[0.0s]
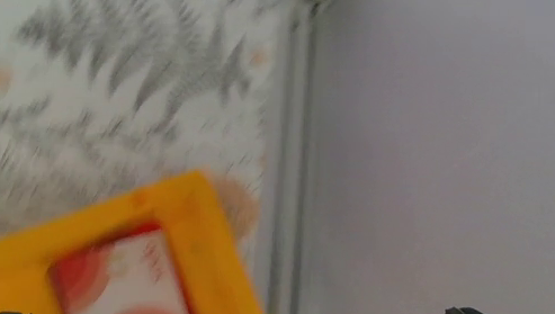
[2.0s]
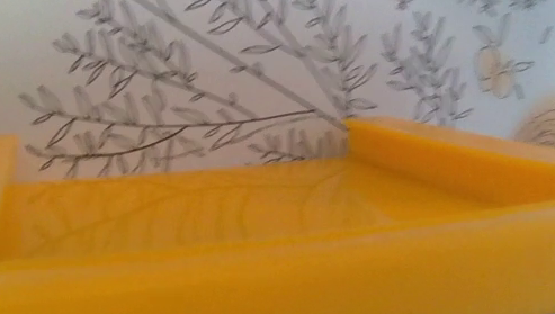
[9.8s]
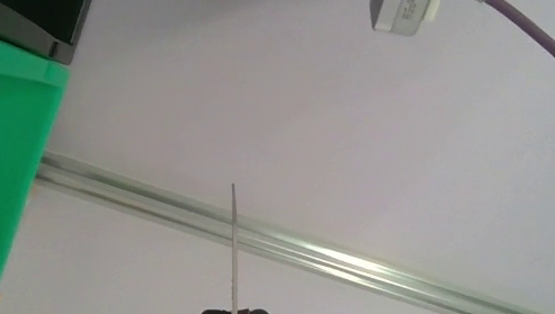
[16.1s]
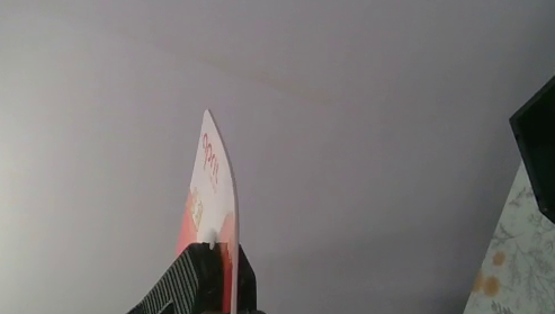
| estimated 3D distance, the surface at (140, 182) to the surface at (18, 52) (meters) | 0.235 |
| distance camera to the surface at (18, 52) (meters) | 0.606 |
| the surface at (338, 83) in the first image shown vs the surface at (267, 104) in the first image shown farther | surface at (338, 83) in the first image shown |
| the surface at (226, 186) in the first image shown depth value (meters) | 0.315 |
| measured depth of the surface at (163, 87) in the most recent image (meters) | 0.645 |
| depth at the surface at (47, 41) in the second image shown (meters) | 0.093 |
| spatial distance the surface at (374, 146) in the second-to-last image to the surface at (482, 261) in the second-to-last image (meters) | 0.227 |
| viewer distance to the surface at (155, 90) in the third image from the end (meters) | 0.105 |
